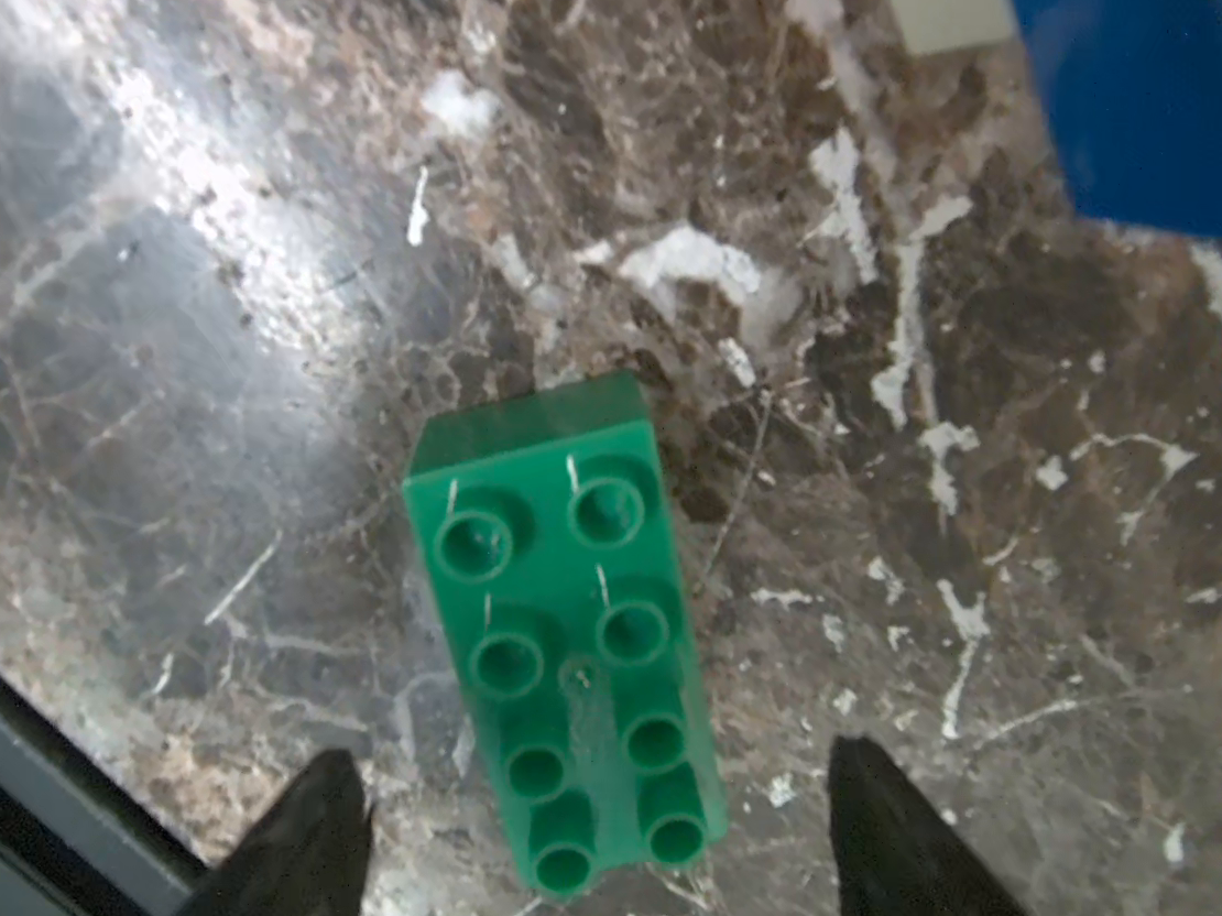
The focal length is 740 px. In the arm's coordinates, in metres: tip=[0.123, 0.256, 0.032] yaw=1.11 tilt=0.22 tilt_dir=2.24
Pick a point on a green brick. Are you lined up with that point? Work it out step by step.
Green brick: at (537, 486)
Spot straight below the gripper: (596, 757)
Error right in the image ~ -0.007 m
Error up in the image ~ 0.038 m
Image right, in the arm's axes = (cos(yaw), sin(yaw)) = (cos(1.11), sin(1.11)) = (0.445, 0.896)
Image up, in the arm's axes = (-sin(yaw), cos(yaw)) = (-0.896, 0.445)
Move = error right * image right + error up * image up = -0.007 * (0.445, 0.896) + 0.038 * (-0.896, 0.445) = (-0.037, 0.011) m
Target = tip + move = (0.123, 0.256) + (-0.037, 0.011) = (0.086, 0.267) m
Distance to move = sqrt((-0.037)**2 + 0.011**2) = 0.039 m
Lined up (within 0.02 m)? 0.039 >= 0.02, so no
